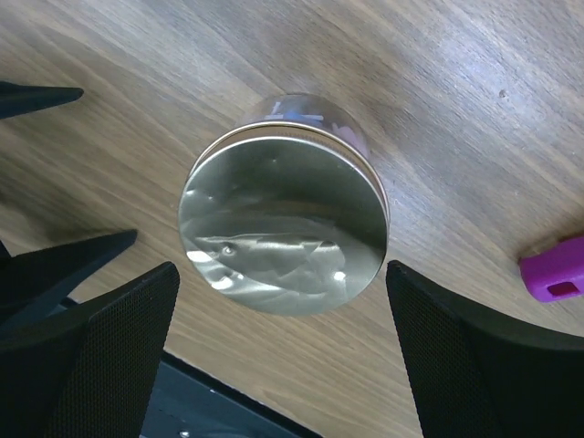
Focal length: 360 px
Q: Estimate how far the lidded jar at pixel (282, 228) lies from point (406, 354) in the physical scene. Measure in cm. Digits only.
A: 6.2
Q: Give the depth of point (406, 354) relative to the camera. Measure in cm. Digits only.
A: 12.3
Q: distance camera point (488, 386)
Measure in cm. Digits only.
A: 7.0
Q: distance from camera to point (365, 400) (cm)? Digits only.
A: 29.7
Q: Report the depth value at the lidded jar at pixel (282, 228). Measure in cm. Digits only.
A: 13.6
